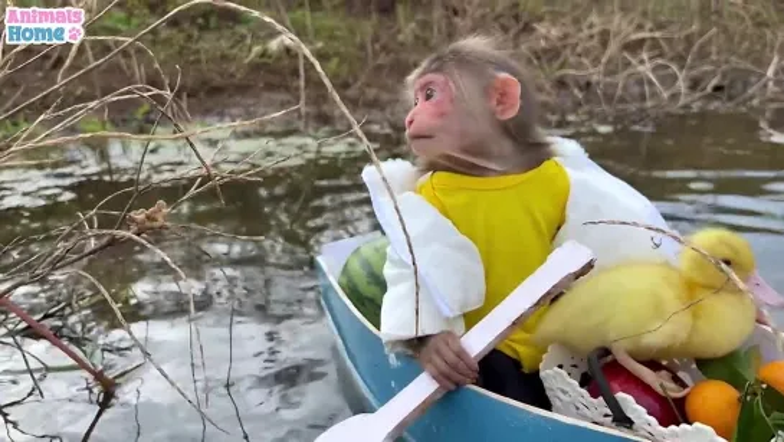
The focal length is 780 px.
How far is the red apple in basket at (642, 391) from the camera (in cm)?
49.2
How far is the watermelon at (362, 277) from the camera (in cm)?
69.5
